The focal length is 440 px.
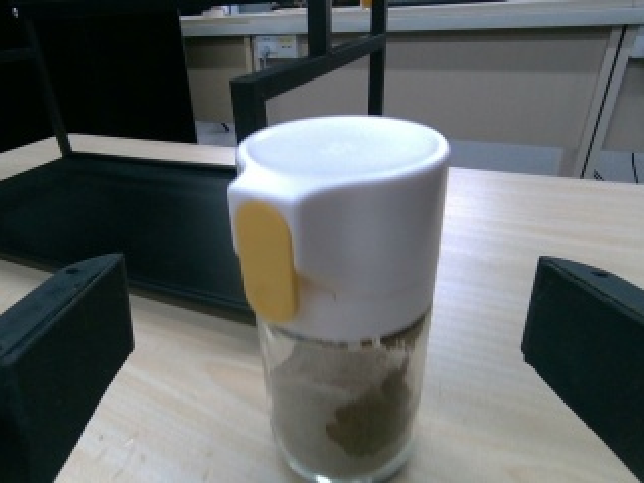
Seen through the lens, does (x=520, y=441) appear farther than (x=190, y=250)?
No

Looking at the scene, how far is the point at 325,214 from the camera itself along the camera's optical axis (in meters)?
0.09

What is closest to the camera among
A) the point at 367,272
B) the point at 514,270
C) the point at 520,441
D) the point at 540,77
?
the point at 367,272

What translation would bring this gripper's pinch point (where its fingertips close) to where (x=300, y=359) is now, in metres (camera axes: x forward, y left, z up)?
(0.010, 0.005, -0.026)

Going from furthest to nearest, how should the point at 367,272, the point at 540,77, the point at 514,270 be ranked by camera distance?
the point at 540,77 > the point at 514,270 > the point at 367,272

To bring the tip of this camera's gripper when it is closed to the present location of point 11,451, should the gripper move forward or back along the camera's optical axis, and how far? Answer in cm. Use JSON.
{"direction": "back", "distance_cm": 5.6}

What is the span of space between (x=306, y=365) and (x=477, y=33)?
1.35 m

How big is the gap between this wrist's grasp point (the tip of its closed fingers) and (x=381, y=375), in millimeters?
37

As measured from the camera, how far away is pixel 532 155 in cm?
135.9

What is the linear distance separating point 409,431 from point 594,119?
53.02 inches

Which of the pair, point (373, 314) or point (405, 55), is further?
point (405, 55)

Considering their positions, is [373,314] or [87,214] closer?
[373,314]

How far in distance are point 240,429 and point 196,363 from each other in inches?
1.84

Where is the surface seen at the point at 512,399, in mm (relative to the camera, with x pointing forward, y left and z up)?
(194, -81, -68)

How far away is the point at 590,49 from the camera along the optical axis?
3.817 ft

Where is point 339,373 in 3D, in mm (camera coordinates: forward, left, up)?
(121, -4, -36)

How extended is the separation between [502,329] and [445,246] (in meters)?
0.09

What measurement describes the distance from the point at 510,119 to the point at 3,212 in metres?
1.31

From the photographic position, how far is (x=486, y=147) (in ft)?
4.59

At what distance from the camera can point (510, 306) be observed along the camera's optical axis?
0.25 m

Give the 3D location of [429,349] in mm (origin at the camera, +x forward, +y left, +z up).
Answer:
(221, -52, -53)

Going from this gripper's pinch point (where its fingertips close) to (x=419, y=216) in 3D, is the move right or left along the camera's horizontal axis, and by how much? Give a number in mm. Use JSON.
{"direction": "right", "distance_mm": 24}

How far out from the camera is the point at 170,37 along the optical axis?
5.095 feet

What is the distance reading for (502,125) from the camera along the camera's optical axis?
4.375 feet

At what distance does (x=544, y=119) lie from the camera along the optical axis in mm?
1284

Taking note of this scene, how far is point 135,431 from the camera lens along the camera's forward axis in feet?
0.58

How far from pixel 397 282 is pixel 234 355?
130mm
